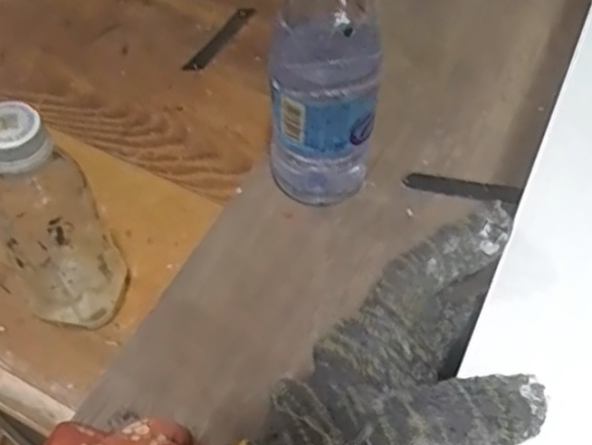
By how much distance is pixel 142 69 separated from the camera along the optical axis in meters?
0.55

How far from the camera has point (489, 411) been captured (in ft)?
0.78

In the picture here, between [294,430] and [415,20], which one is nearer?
[294,430]

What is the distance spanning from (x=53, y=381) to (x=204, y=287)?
10.7 centimetres

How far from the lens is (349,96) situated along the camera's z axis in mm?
388

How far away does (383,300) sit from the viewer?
27.1cm

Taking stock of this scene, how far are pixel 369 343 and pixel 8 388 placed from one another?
0.26m

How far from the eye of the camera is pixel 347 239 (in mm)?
462

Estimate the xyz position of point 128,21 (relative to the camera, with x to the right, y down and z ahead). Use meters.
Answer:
(-0.148, -0.178, 0.587)

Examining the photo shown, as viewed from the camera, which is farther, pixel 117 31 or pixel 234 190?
pixel 117 31

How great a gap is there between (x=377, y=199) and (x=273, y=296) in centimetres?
11.2

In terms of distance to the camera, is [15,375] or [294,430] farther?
[15,375]

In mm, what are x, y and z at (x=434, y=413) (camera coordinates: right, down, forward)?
(50, 69, 238)

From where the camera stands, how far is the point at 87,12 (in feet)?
1.94

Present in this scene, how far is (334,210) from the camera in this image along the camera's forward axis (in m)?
0.48

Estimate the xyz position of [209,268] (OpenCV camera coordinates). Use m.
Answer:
(-0.058, 0.031, 0.444)

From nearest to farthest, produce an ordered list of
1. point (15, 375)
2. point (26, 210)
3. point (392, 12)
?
point (26, 210)
point (15, 375)
point (392, 12)

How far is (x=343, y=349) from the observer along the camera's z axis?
266mm

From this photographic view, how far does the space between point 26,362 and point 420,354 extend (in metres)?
0.26

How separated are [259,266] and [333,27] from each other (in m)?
0.17

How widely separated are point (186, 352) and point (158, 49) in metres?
0.28

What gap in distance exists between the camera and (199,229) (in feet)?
1.53

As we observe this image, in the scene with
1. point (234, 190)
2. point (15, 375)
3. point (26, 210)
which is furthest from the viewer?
point (234, 190)
